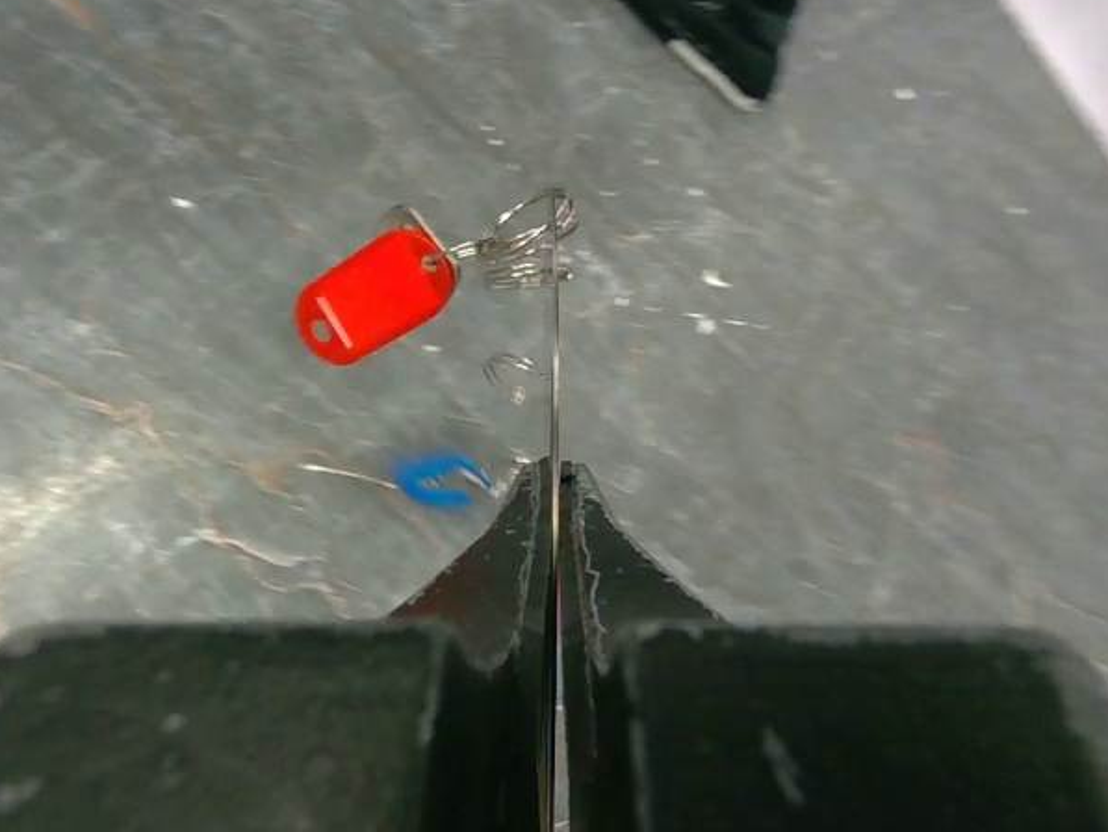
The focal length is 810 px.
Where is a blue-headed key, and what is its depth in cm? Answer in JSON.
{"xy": [437, 480], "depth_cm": 30.0}
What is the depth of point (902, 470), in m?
0.385
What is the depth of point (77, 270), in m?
0.274
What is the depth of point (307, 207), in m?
0.312
